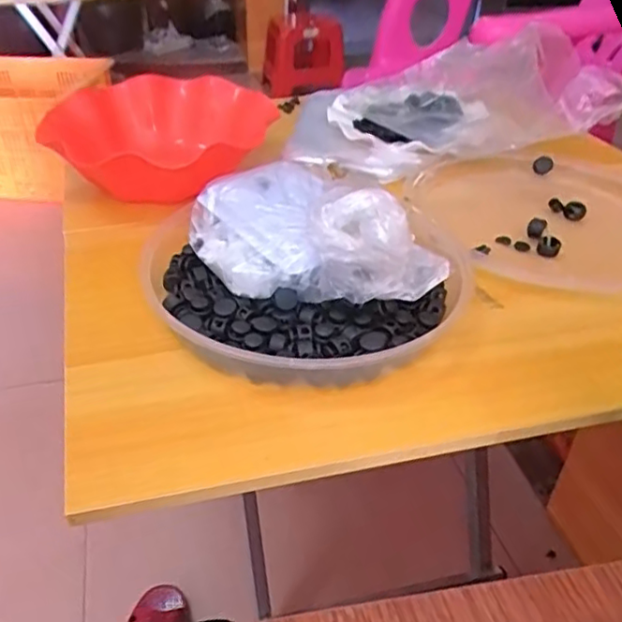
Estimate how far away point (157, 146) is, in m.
0.625
